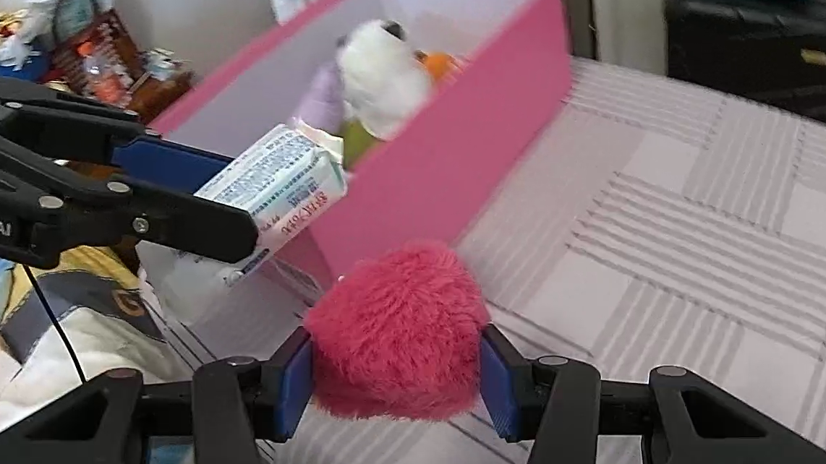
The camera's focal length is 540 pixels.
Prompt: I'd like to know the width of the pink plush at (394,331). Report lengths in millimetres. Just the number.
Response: 46

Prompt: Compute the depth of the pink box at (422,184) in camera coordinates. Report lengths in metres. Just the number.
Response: 0.306

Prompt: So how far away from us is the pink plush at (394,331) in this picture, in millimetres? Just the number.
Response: 137

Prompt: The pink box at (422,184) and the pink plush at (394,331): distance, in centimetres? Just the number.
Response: 17.7

